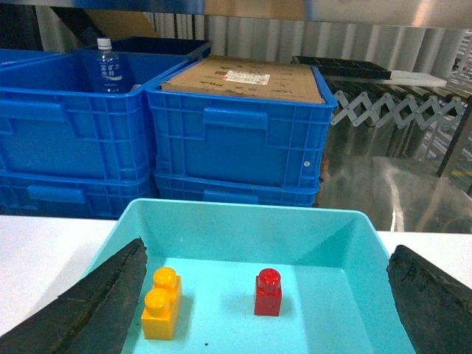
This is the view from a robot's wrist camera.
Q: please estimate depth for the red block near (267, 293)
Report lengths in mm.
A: 349
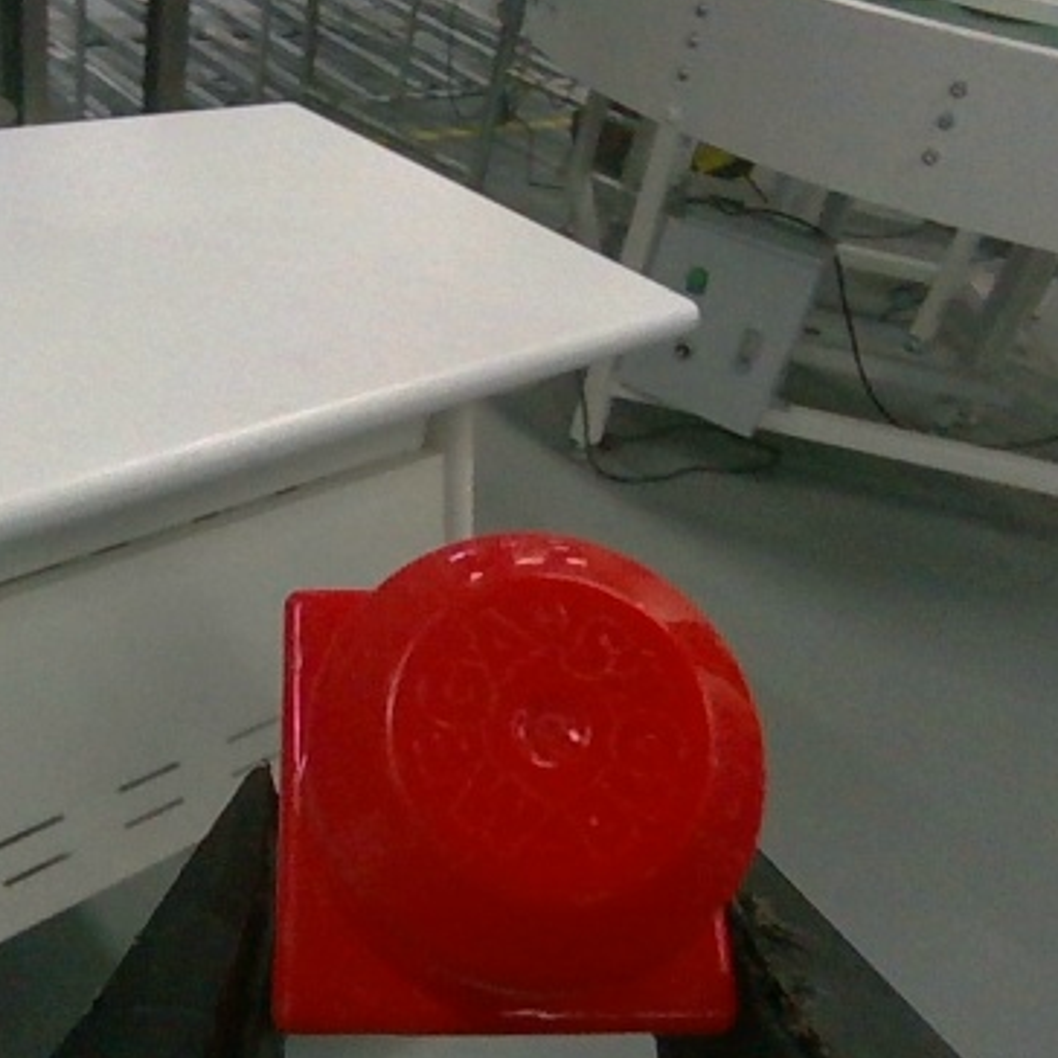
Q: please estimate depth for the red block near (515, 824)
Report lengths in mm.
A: 68
